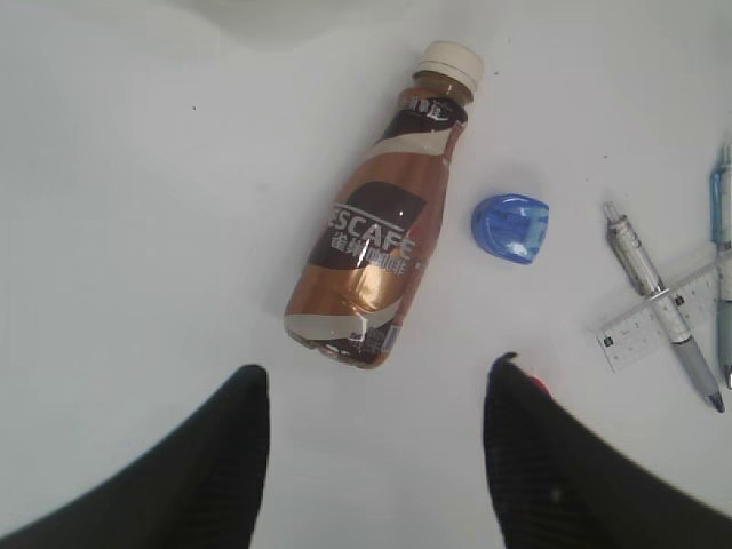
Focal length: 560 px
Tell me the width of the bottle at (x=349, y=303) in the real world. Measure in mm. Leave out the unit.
49

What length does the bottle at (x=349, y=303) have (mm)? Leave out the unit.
163

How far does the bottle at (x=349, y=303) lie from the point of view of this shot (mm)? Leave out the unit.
259

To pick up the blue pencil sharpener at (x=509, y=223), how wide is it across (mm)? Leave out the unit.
41

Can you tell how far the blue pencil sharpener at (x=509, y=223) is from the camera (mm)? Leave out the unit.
310

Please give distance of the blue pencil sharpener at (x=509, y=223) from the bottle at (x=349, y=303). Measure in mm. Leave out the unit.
108

